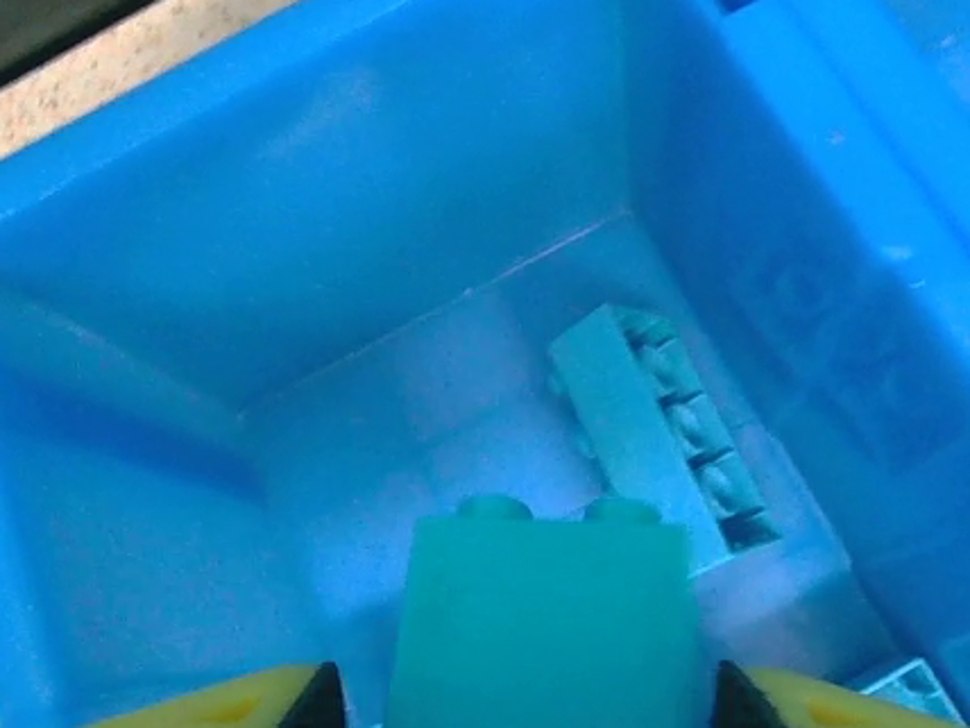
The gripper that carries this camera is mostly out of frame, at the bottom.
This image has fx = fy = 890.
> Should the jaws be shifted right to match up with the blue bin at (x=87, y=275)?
no
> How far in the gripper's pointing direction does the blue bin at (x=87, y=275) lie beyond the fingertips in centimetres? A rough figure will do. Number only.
9
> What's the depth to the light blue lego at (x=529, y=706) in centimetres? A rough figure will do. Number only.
9
